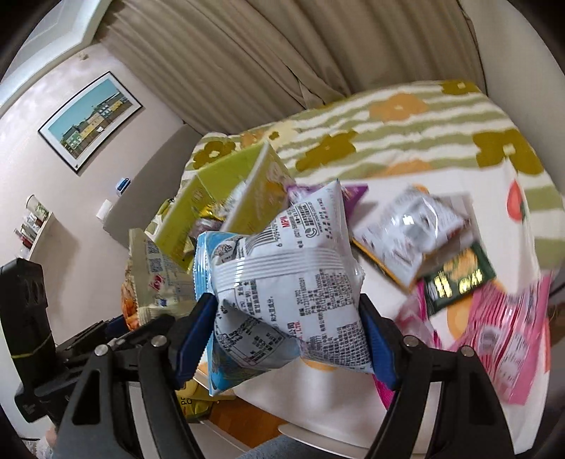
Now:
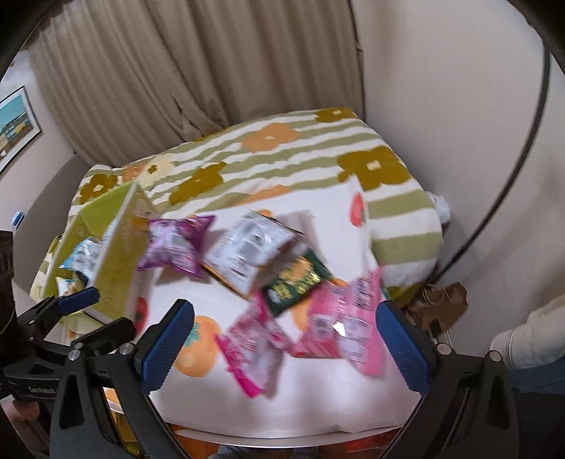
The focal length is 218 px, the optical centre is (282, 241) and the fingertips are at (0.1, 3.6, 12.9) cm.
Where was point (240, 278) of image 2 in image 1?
[403, 265]
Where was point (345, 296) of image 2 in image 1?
[519, 308]
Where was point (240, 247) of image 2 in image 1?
[408, 228]
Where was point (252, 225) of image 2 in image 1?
[419, 203]
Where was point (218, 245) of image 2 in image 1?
[376, 221]
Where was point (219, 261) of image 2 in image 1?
[377, 241]
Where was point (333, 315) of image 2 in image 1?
[502, 328]
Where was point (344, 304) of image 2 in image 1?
[514, 317]
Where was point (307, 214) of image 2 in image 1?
[469, 198]
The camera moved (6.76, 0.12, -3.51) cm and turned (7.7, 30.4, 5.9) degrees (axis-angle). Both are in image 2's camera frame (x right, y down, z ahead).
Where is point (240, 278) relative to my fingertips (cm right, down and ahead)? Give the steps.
Same point in image 1: (403, 265)
Lens distortion: too large to triangulate
Estimated depth ≈ 27.0 cm
Right of the camera ≈ -5.4 cm
Down from the camera ≈ 4.8 cm
From the fingertips = (right, down, depth) − fingertips = (-5.4, 4.8, 27.0) − (0.1, 3.6, 12.9) = (-5.5, 1.2, 14.1) cm
Would the fingertips close on that exact spot? no
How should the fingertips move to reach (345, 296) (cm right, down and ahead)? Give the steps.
Same point in image 1: (519, 308)
Lens distortion: too large to triangulate
Estimated depth ≈ 20.2 cm
Right of the camera ≈ 6.1 cm
Down from the camera ≈ 5.4 cm
From the fingertips = (right, down, depth) − fingertips = (6.1, 5.4, 20.2) − (0.1, 3.6, 12.9) = (6.0, 1.8, 7.3) cm
Would the fingertips close on that exact spot? no
